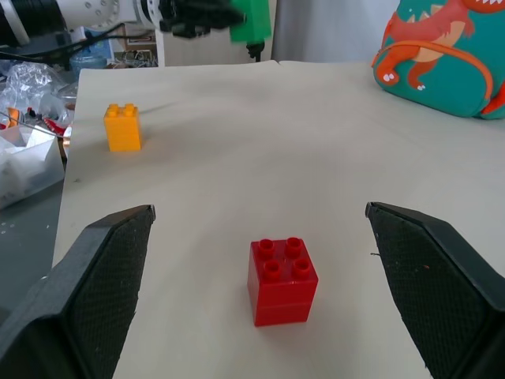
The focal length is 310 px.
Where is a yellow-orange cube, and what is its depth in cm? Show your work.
Location: (121, 122)
Endpoints: (120, 107), (125, 150)
Apparent size = √((125 − 120)² + (150 − 107)²) = 43 px
Real size ≈ 4.6 cm
Depth = focal length × real size ÷ apparent size = 310 × 4.6 ÷ 43 = 33.2 cm
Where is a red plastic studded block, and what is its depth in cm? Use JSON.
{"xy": [282, 279], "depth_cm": 15.7}
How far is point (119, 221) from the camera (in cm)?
8.0
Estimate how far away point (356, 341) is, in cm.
17.4
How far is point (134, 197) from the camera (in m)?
0.279
